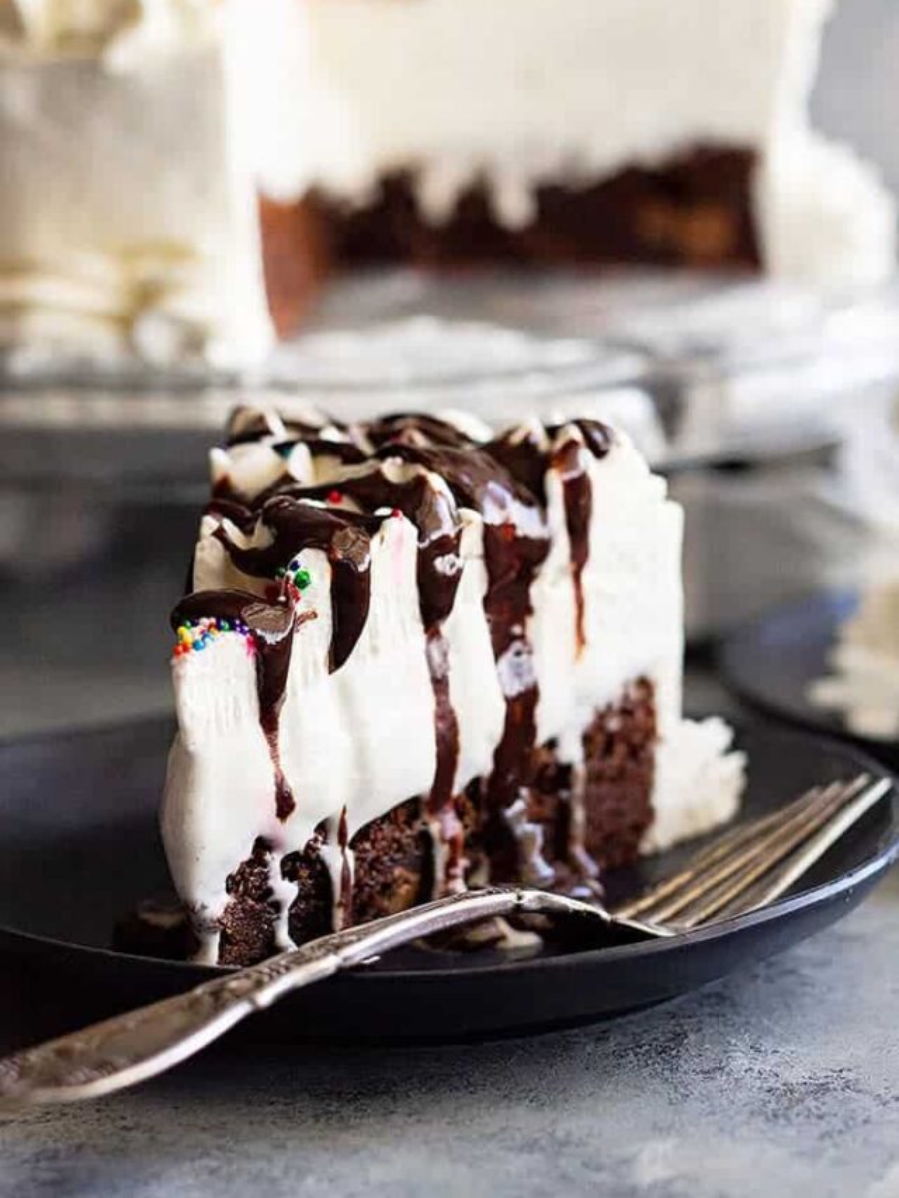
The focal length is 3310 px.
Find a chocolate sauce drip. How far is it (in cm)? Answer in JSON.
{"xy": [503, 613], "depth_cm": 58.5}
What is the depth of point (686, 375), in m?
0.78
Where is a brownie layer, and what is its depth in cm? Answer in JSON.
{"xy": [556, 236], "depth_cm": 103.2}
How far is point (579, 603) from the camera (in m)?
0.60
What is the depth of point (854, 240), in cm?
91.0
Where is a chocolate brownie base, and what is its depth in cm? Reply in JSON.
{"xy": [486, 851], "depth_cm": 59.2}
